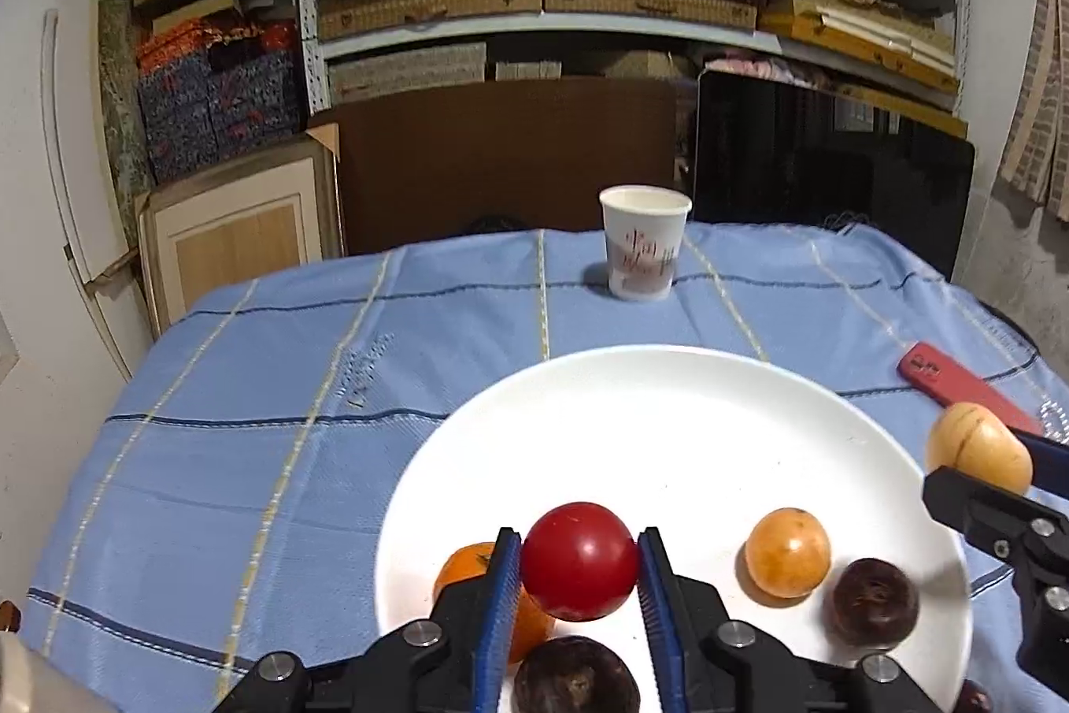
Let's figure out how wide the paper cup seen at (645, 242) is.
[1] 1.6 in
[2] 2.3 in
[3] 1.0 in
[4] 0.7 in
Answer: [2]
Tell me: the paper cup seen at (645, 242) or the yellow-orange fruit seen at (786, 553), which is nearer the camera?
[1] the yellow-orange fruit
[2] the paper cup
Answer: [1]
Which of the white plate seen at (663, 410) and the red tomato seen at (580, 575) is at the greater distance from the camera?
[1] the white plate
[2] the red tomato
Answer: [1]
